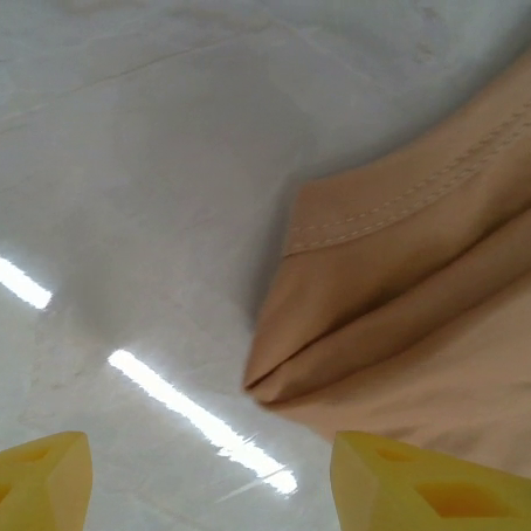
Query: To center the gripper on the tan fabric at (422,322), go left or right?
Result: That's right.
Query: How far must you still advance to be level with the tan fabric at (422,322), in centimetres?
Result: Approximately 2.8 centimetres.
